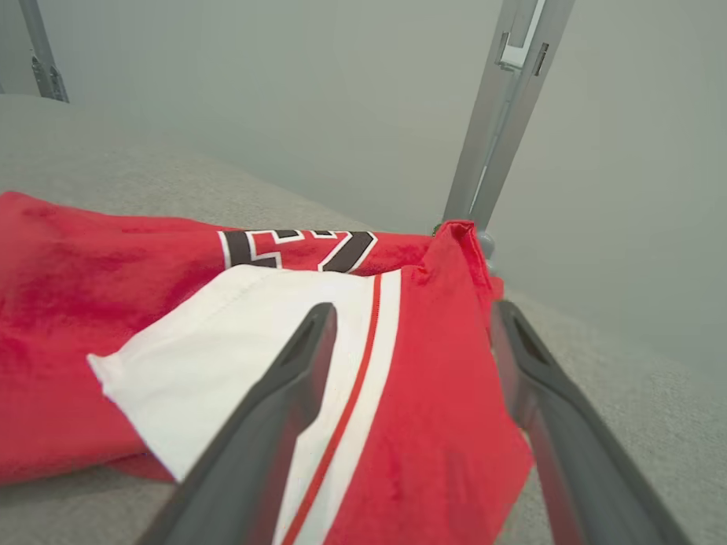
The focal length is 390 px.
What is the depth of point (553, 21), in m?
0.392
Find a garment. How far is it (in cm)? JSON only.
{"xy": [53, 299], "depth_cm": 15.9}
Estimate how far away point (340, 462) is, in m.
0.148
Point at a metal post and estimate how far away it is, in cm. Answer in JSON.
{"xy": [501, 102], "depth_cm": 45.2}
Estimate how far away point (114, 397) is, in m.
0.144
